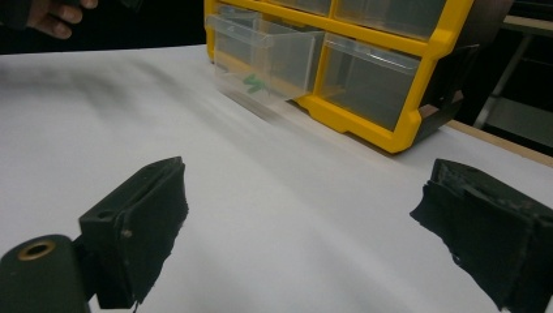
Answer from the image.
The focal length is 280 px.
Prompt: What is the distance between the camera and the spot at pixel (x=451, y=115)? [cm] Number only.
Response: 36.4

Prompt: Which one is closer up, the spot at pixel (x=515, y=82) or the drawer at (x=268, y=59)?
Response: drawer at (x=268, y=59)

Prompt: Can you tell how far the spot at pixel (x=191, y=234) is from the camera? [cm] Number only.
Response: 19.5

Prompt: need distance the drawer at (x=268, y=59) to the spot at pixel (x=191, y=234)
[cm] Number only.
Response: 19.6

